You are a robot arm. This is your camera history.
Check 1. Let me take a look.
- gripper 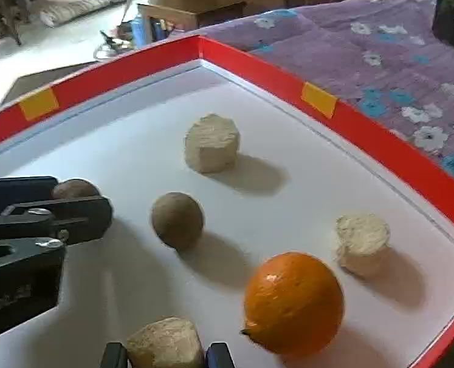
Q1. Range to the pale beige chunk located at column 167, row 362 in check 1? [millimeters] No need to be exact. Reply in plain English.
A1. Somewhere near 106 mm.

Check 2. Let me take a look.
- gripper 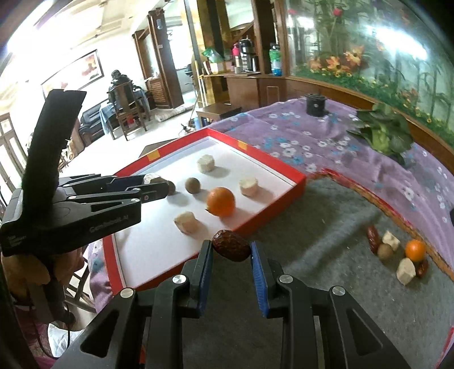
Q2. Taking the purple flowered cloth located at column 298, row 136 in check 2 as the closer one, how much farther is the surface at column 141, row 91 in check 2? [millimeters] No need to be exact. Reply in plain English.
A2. It's 2206 mm farther away.

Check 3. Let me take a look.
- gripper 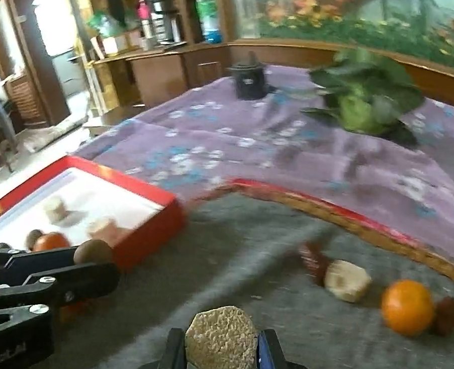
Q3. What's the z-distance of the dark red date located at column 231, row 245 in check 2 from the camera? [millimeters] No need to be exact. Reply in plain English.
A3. It's 119 mm away.

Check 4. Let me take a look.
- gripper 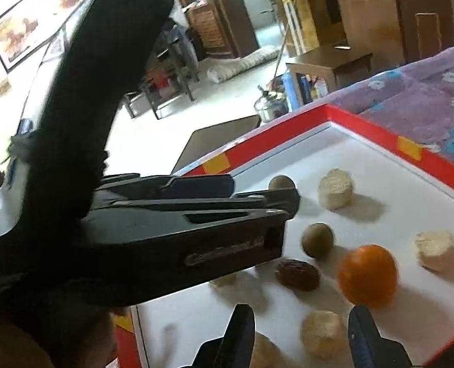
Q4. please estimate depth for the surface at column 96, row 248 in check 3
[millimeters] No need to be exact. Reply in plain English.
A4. 158 mm or so.

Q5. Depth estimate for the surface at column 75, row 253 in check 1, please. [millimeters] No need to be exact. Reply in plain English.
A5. Roughly 161 mm.

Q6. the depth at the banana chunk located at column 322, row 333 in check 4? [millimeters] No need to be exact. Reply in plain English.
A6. It's 146 mm away.

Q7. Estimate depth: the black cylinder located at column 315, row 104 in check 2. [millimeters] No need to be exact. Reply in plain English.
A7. 412 mm, roughly.

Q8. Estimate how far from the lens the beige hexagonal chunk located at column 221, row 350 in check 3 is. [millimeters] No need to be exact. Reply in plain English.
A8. I'd say 104 mm.

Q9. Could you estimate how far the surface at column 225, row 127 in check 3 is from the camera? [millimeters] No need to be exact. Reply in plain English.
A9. Depth: 461 mm.

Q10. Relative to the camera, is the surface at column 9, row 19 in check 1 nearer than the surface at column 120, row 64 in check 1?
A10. Nope.

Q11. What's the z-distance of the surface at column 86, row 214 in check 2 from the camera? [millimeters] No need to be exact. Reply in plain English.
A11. Roughly 82 mm.

